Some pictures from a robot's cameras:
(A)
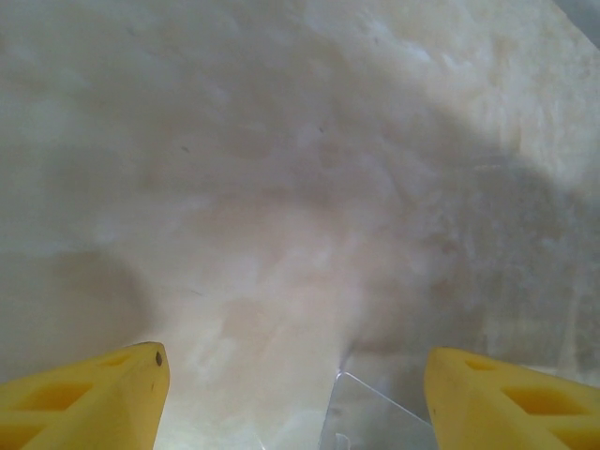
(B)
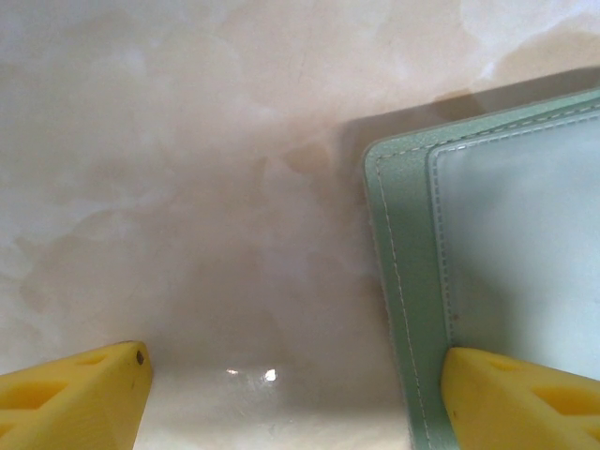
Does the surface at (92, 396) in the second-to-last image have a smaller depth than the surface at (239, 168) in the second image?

Yes

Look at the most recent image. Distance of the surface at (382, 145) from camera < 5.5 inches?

Yes

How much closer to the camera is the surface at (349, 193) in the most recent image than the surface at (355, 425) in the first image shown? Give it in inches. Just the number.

2.4

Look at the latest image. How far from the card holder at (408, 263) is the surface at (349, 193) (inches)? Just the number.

0.8

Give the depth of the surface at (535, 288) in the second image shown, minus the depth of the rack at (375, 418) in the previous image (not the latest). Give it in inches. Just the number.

-2.6

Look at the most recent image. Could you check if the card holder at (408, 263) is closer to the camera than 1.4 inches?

No

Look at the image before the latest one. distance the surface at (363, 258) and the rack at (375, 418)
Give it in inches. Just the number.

2.8

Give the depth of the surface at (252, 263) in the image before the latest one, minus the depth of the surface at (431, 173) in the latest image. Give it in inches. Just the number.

1.3

